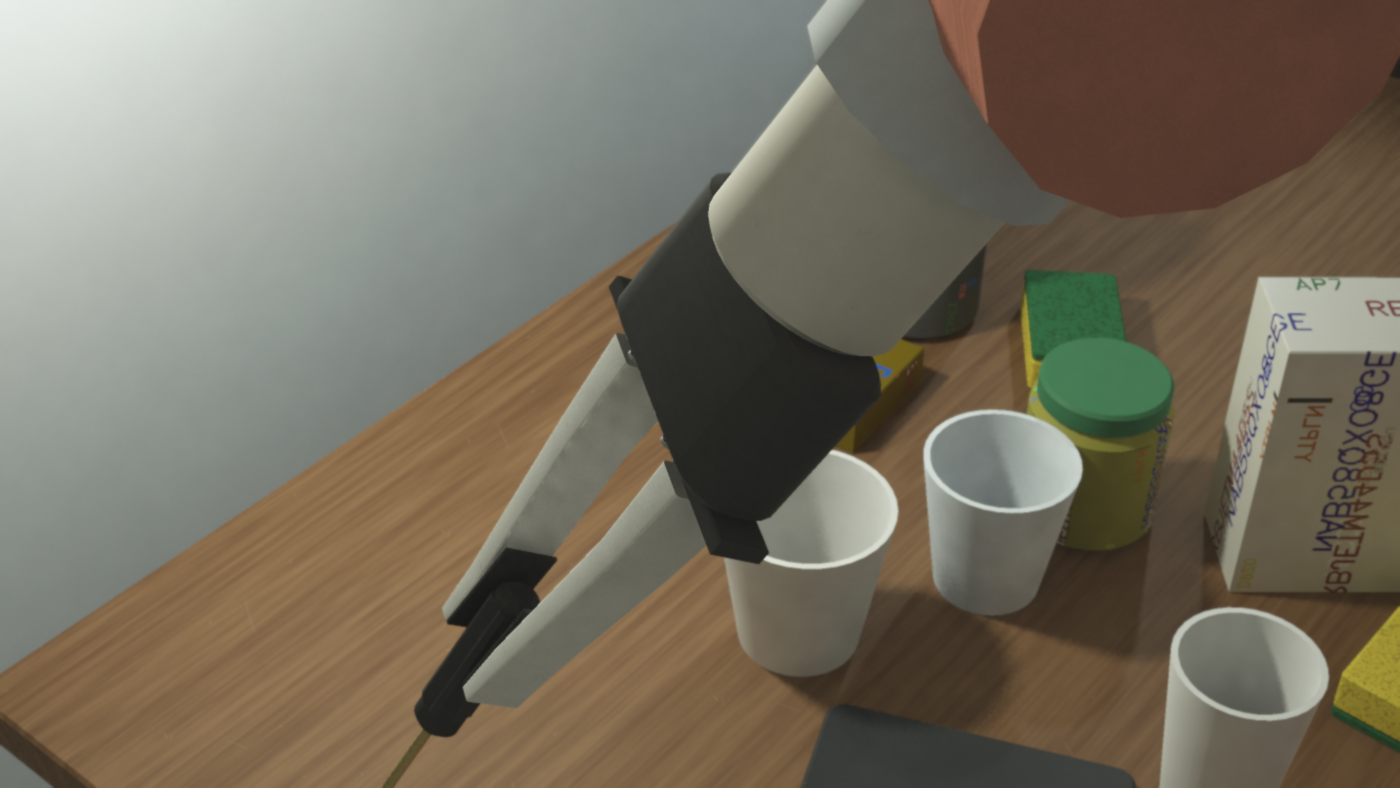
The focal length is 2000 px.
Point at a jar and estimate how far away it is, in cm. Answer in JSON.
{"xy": [1108, 435], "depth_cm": 102.7}
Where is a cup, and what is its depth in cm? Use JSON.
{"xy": [998, 474], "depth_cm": 105.9}
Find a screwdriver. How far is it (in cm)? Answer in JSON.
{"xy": [467, 653], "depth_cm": 63.2}
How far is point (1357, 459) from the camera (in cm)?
100.0
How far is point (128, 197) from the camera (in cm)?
112.7
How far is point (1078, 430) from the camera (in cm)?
103.1
